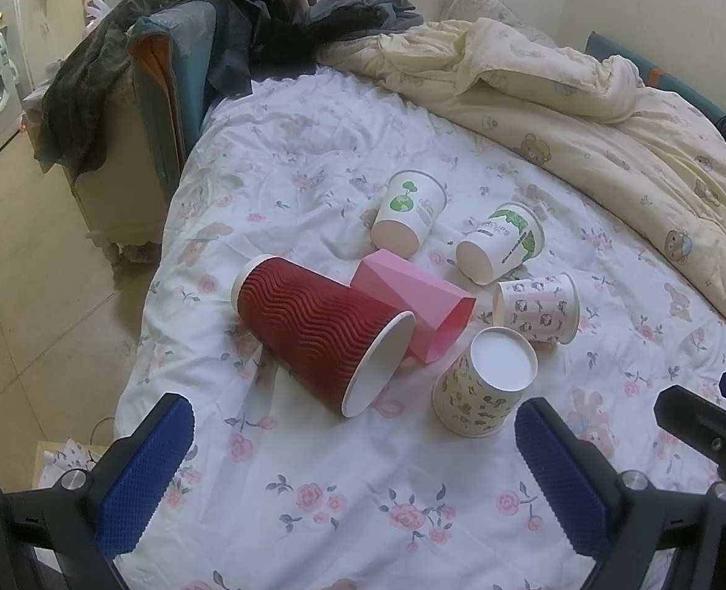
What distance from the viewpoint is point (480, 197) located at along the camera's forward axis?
50.5 centimetres

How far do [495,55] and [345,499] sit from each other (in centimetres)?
68.5

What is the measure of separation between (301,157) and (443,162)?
0.708 feet

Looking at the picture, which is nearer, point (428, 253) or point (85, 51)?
point (428, 253)

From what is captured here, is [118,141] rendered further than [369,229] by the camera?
Yes

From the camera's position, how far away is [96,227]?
2.711 feet

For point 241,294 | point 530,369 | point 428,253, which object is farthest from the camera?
point 428,253

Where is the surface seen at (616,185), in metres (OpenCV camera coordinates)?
(0.394, -0.167, 0.474)

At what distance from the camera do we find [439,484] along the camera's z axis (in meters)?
0.249

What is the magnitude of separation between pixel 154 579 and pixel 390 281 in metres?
0.281

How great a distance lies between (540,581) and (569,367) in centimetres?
20.5

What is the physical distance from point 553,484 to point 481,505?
0.193 metres

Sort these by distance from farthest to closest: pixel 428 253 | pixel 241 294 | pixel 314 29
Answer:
pixel 314 29 → pixel 428 253 → pixel 241 294

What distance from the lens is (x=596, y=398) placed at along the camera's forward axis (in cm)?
30.6

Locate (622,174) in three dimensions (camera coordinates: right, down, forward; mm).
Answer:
(416, -190, 481)

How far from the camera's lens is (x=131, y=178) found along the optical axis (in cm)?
72.2

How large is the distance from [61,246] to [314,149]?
3.525 feet

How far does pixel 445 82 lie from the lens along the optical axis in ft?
2.066

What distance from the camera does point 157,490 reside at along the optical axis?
7.9 centimetres

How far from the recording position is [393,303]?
30.5 cm

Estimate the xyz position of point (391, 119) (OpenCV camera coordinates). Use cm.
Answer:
(5.1, -30.6, 61.4)

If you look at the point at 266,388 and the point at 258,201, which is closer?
the point at 266,388

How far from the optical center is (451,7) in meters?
1.247
